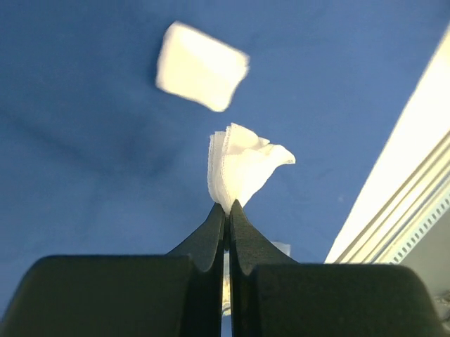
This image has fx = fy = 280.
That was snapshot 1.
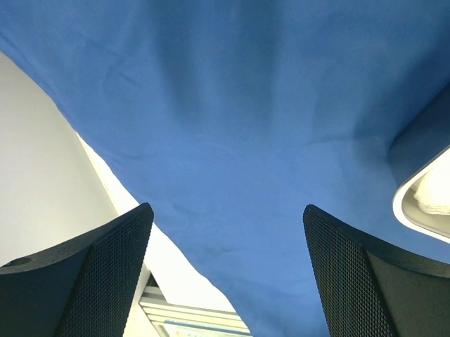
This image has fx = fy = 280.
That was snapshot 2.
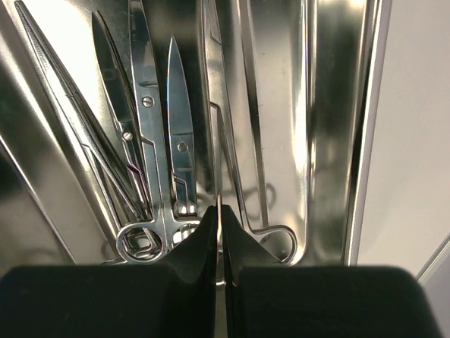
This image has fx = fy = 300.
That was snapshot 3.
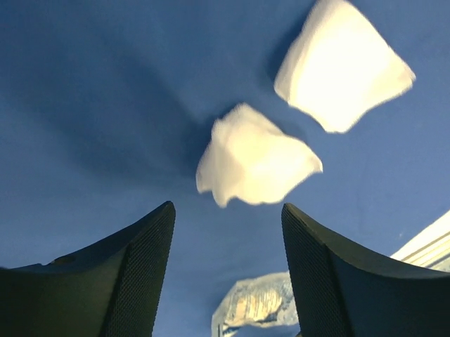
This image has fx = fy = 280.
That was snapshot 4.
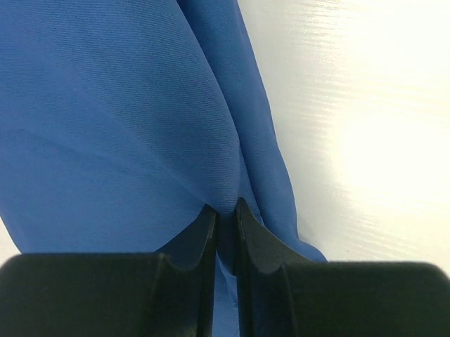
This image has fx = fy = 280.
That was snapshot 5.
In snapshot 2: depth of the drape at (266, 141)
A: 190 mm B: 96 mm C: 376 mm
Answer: A
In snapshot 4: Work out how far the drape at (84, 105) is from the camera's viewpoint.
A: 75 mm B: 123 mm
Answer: B
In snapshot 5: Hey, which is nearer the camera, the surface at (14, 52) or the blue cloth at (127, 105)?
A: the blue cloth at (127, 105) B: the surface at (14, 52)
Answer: A
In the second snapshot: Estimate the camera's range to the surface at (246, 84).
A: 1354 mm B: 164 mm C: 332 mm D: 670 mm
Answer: B
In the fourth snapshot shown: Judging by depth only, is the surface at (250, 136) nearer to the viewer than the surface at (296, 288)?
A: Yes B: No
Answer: B
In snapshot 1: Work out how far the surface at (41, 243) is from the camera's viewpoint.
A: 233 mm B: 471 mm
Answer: A
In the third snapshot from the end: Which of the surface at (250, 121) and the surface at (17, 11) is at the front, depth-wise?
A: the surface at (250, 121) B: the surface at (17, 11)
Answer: B
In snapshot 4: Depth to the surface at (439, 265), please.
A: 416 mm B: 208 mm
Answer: A
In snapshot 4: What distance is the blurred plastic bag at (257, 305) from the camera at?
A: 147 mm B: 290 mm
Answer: B
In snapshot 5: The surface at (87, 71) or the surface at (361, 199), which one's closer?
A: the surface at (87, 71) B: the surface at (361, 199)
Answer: A
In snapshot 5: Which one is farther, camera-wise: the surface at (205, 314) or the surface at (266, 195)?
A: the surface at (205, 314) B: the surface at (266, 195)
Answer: B
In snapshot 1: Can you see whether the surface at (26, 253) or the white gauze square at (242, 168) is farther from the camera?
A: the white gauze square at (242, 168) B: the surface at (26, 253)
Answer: B
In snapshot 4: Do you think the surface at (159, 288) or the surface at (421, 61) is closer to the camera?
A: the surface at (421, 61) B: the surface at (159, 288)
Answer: B
